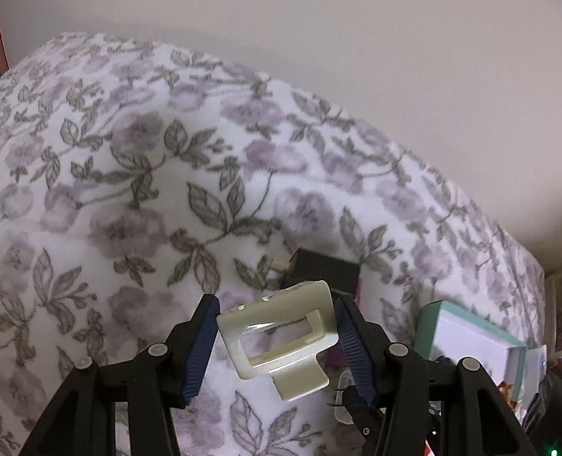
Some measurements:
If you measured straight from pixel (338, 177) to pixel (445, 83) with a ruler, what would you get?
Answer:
~21.0 cm
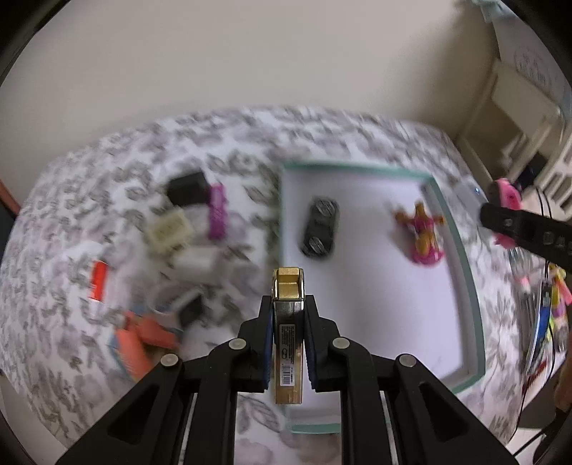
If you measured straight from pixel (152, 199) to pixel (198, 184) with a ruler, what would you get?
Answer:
~10.1 cm
